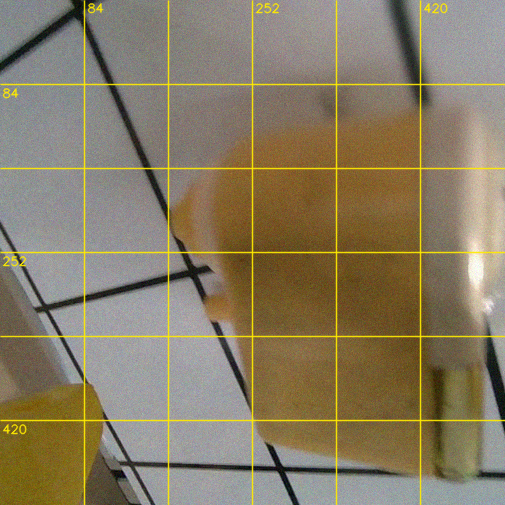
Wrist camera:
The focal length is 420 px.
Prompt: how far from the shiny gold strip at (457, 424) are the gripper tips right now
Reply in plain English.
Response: Measured at the fingertips, my distance to the shiny gold strip at (457, 424) is 3.3 cm.

